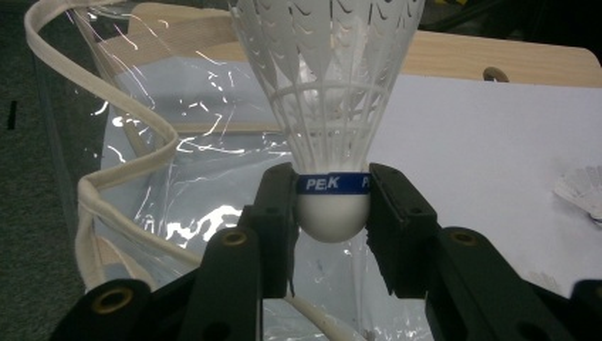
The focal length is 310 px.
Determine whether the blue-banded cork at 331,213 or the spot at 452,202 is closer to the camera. the blue-banded cork at 331,213
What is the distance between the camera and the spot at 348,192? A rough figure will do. 9 cm
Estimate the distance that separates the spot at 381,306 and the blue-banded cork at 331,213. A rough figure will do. 27 cm
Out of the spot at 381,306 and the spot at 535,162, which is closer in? the spot at 381,306
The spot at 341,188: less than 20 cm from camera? yes
